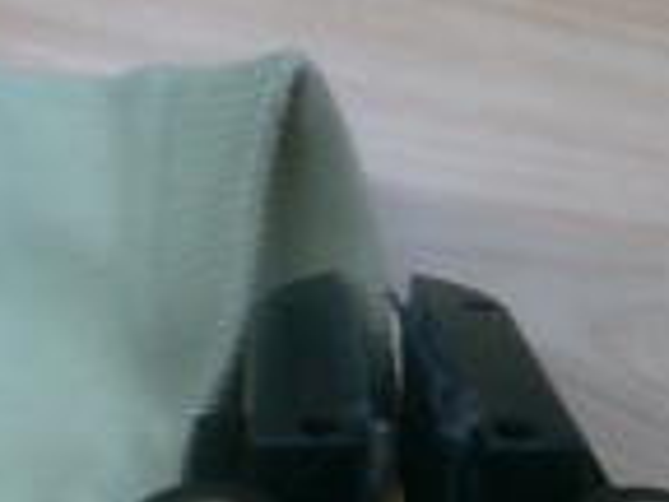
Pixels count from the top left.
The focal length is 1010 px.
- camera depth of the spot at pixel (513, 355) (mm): 88
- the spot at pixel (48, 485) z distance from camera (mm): 112
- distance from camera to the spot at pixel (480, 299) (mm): 99
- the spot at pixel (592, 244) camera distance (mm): 142
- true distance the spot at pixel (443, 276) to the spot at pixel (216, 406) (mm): 51
